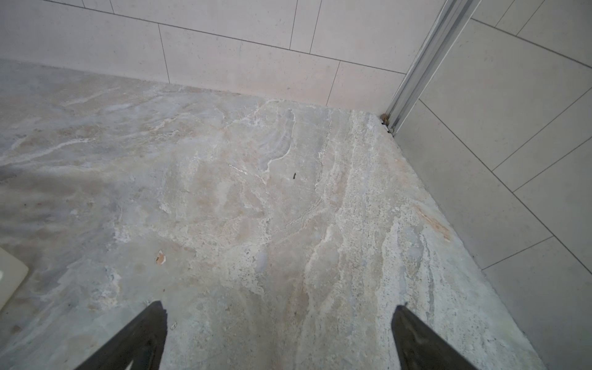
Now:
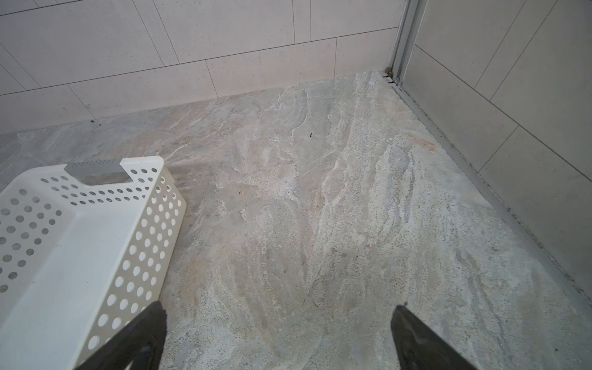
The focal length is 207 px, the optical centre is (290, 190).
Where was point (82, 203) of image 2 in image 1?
out of view
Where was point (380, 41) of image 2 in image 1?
[384, 82]
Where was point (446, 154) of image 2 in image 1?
[464, 248]
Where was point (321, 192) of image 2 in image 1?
[304, 283]
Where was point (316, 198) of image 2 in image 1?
[294, 296]
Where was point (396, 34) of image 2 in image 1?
[402, 82]
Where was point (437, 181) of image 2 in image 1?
[461, 291]
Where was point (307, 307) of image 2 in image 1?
out of view
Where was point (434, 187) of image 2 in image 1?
[460, 302]
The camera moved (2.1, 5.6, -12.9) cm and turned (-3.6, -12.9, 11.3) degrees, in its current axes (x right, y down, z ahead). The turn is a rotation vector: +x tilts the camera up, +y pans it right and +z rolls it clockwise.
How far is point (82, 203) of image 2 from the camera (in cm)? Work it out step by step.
Same point in image 1: out of view, so can't triangulate
Depth by eye: about 32.6 cm
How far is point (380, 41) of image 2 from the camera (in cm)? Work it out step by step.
Same point in image 1: (384, 82)
Lens distortion: small, but non-square pixels can throw off triangulation
Depth by eye: about 48.6 cm
